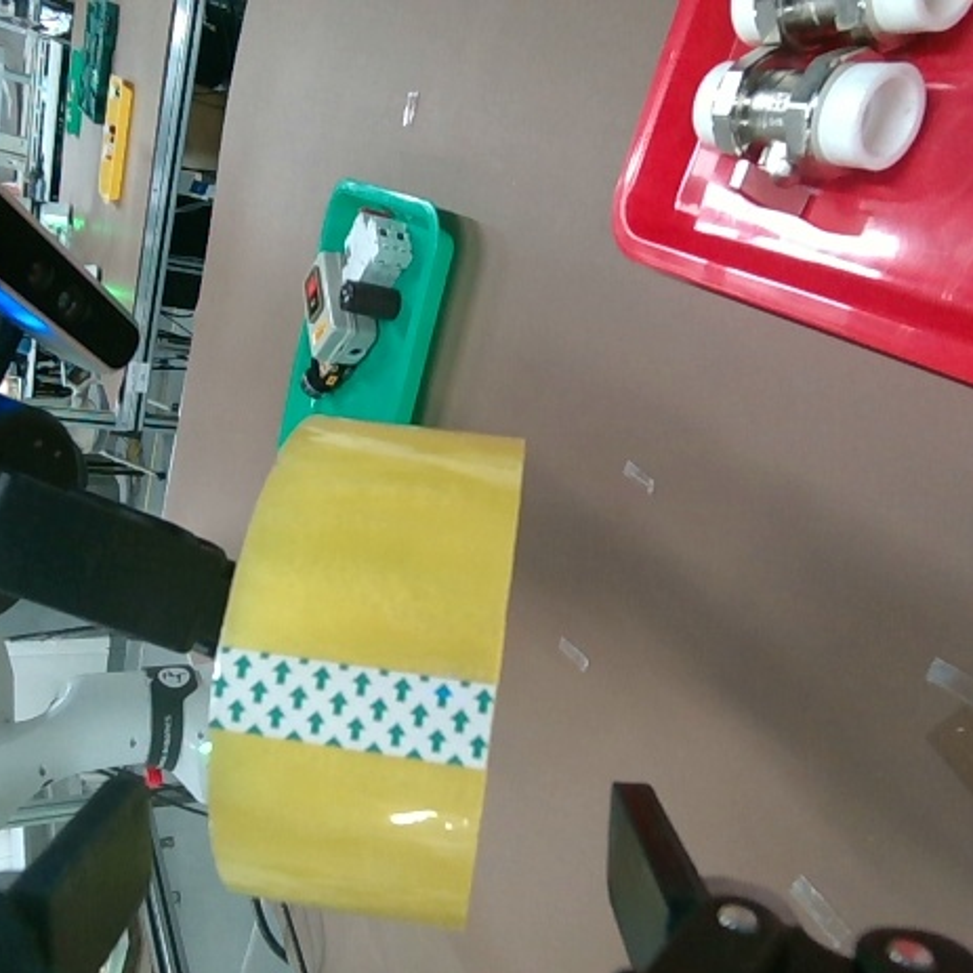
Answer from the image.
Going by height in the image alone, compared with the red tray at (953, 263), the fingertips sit lower.
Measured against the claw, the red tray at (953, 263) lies right.
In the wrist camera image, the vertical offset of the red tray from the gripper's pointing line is 141 mm up.
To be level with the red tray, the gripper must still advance 191 mm.
